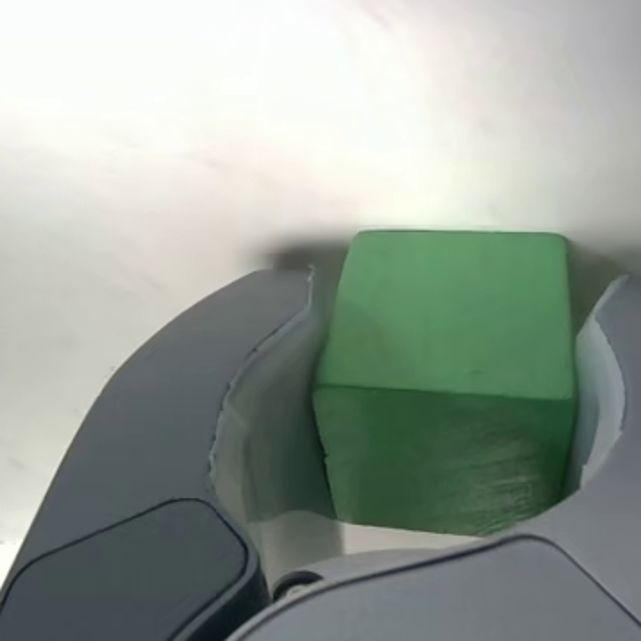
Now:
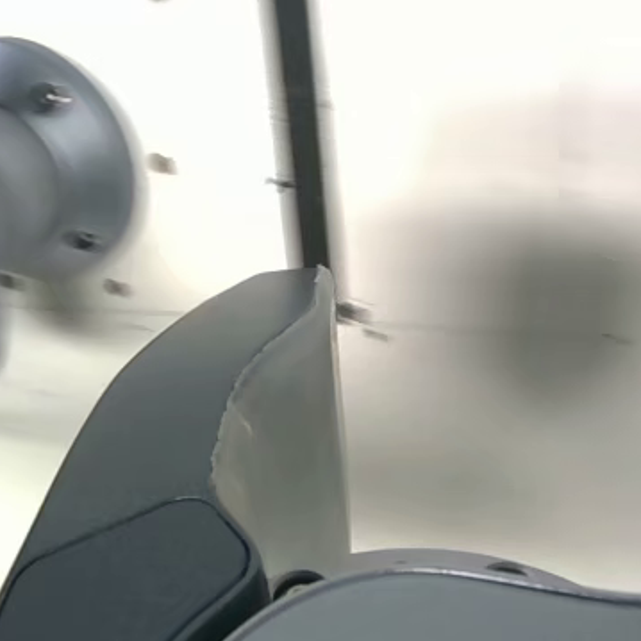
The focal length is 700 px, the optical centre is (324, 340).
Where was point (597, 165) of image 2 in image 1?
out of view
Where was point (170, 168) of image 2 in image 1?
out of view
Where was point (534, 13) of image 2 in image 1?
out of view
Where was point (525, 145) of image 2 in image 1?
out of view
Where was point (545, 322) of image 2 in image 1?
out of view
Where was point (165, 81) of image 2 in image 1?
out of view
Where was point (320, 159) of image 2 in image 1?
out of view
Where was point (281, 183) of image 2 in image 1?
out of view
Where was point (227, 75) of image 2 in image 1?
out of view
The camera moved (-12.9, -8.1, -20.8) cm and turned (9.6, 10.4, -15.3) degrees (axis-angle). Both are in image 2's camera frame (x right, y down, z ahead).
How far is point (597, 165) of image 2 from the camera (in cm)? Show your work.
Same point in image 1: out of view, so can't triangulate
Estimated depth ≈ 25.9 cm
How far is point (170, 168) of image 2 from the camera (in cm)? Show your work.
Same point in image 1: out of view, so can't triangulate
Estimated depth ≈ 29.8 cm
